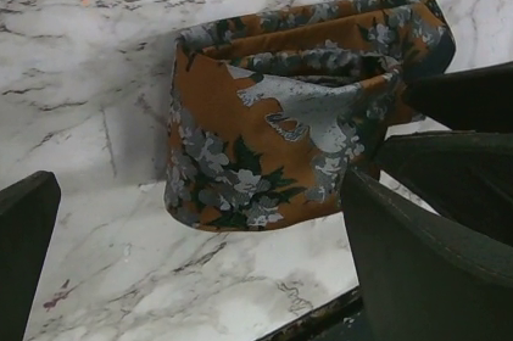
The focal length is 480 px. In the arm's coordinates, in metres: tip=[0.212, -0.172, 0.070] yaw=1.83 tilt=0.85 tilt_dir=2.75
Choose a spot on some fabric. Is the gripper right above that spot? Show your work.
Fabric: at (285, 96)
Where the gripper would land: (123, 139)
Gap right in the image: about 0.034 m
Gap up in the image: about 0.024 m
Image right, in the arm's axes = (cos(yaw), sin(yaw)) = (cos(1.83), sin(1.83)) = (-0.256, 0.967)
Image up, in the arm's axes = (-sin(yaw), cos(yaw)) = (-0.967, -0.256)
Move = gap right * image right + gap up * image up = 0.034 * (-0.256, 0.967) + 0.024 * (-0.967, -0.256) = (-0.032, 0.027) m
Goal = tip + move = (0.212, -0.172) + (-0.032, 0.027) = (0.180, -0.145) m
Distance to move = sqrt((-0.032)^2 + 0.027^2) = 0.042 m
Lined up (within 0.02 m)? 0.042 >= 0.02, so no
